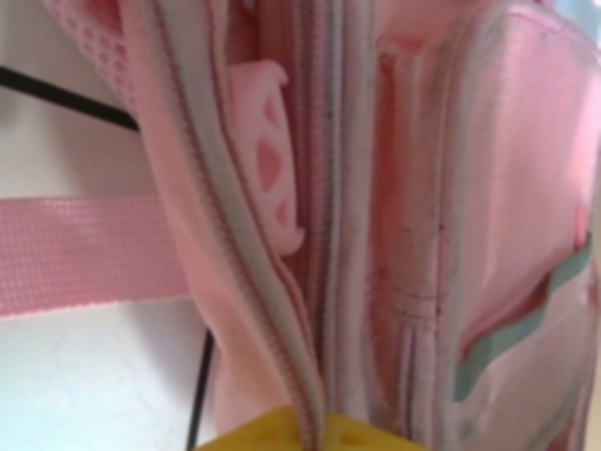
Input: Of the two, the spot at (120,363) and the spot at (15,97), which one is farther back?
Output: Checking the spot at (120,363) against the spot at (15,97), the farther from the camera turns out to be the spot at (120,363).
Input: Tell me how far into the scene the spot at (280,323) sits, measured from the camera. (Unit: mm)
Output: Measured from the camera, the spot at (280,323) is 78 mm away.
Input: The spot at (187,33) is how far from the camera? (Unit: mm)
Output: The estimated depth of the spot at (187,33) from the camera is 72 mm.
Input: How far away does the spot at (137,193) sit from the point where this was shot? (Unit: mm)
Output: Measured from the camera, the spot at (137,193) is 131 mm away.
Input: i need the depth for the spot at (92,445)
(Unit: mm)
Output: The spot at (92,445) sits 128 mm from the camera.
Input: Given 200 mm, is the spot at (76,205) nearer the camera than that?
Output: yep
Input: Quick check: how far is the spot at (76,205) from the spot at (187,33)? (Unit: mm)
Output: Taking depth into account, the spot at (76,205) and the spot at (187,33) are 58 mm apart.
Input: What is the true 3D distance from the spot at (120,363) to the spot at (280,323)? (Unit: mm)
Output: The distance of the spot at (120,363) from the spot at (280,323) is about 74 mm.
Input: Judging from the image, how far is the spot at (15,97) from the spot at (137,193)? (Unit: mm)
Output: The 3D distance between the spot at (15,97) and the spot at (137,193) comes to 36 mm.
